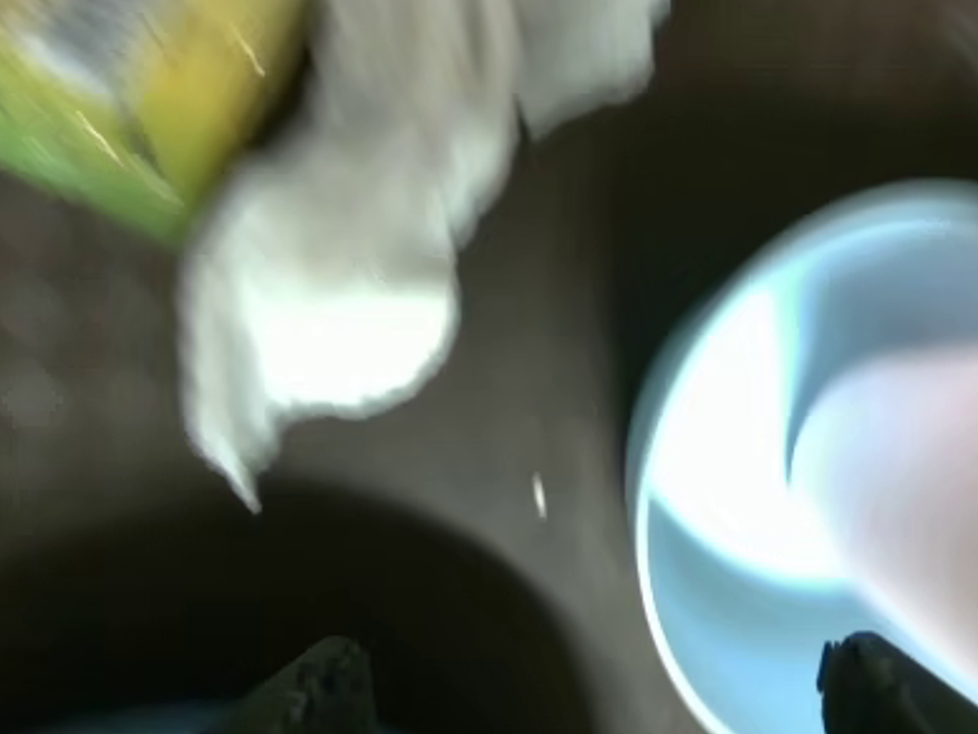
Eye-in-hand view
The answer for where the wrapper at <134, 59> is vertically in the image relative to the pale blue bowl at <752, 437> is up.
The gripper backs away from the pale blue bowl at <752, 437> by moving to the left.
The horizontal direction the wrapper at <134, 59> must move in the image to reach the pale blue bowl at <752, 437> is right.
